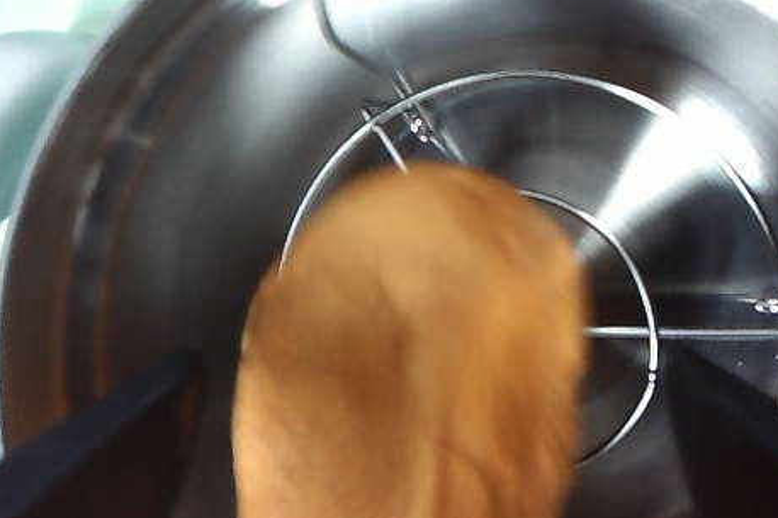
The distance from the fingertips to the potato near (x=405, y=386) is 1.4 cm.
